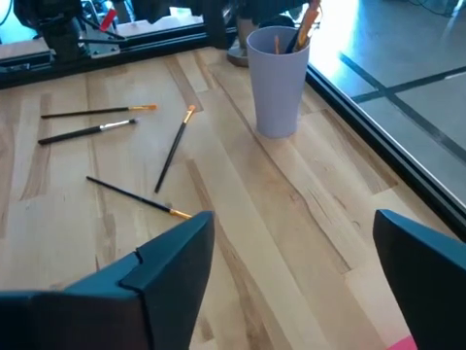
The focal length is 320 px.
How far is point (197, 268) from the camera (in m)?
0.09
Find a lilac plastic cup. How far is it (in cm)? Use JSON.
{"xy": [278, 82], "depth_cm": 37.8}
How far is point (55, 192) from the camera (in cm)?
38.3
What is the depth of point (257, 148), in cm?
43.6
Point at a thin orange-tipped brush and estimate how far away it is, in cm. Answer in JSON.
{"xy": [302, 23], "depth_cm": 34.4}
